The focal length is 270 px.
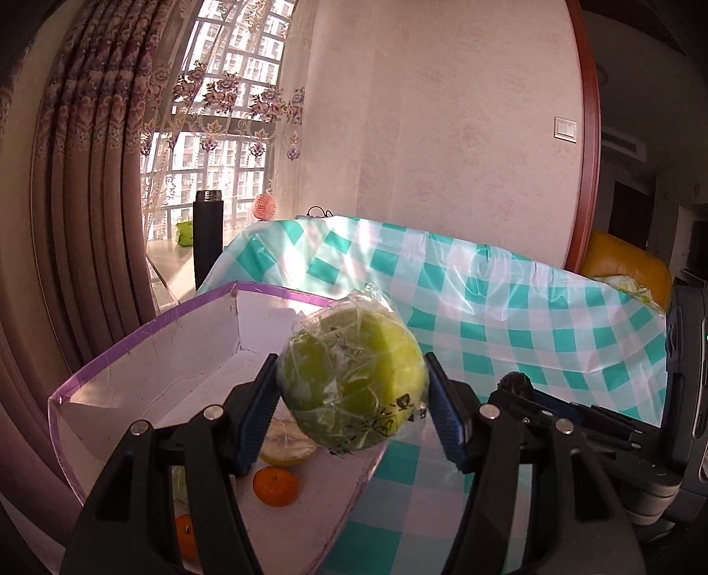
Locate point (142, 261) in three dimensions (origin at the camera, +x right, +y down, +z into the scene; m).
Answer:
(-0.624, -0.086, 0.629)

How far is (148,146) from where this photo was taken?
2.049 feet

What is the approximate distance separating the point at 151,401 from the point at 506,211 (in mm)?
1108

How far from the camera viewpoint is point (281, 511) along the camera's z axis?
18.5cm

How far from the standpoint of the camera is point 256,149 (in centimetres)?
105.0

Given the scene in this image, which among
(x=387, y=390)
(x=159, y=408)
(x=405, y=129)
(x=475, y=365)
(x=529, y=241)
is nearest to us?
(x=387, y=390)

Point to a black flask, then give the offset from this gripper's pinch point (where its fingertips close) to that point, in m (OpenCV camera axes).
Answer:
(207, 235), offset (-0.288, -0.144, 0.347)

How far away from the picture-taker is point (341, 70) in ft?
2.890

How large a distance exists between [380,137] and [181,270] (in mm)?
880

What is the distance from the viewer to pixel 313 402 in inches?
3.18

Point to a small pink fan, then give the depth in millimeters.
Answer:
[264, 207], 852 millimeters

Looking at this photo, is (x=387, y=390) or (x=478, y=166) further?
(x=478, y=166)

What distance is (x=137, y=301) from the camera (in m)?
0.642

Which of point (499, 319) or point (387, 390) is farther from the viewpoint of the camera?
point (499, 319)

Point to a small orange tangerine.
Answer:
(275,485)

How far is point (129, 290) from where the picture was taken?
603 millimetres

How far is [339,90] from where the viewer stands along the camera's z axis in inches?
36.19

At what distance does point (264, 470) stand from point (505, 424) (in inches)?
8.84

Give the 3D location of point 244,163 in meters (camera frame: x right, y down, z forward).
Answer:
(-0.494, -0.572, 1.071)
